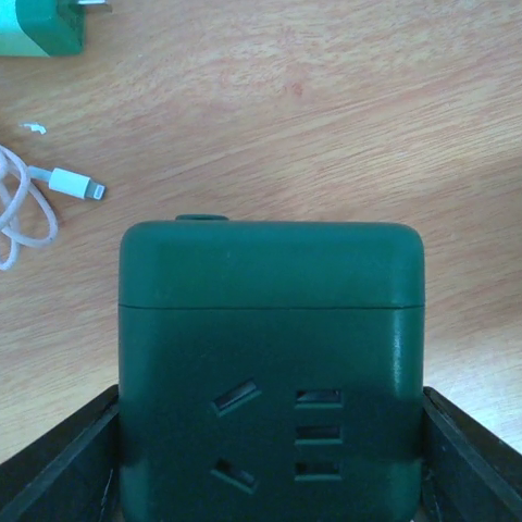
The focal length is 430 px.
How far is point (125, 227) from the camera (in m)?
0.176
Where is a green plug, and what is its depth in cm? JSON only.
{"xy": [8, 27], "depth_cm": 15.5}
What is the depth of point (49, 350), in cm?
17.5
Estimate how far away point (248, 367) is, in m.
0.071
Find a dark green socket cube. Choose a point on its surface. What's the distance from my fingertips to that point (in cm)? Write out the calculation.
Where the fingertips would meet: at (272, 408), depth: about 9.5 cm
Dark green socket cube: at (271, 336), depth: about 7.1 cm
Forward = object depth - fingertip depth = 7.1 - 9.5 = -2.4 cm
Right of the fingertips: about 0.0 cm
Down from the fingertips: about -2.1 cm
Total distance = sqrt(forward^2 + right^2 + down^2) = sqrt((-2.4)^2 + 0.0^2 + (-2.1)^2) = 3.2 cm
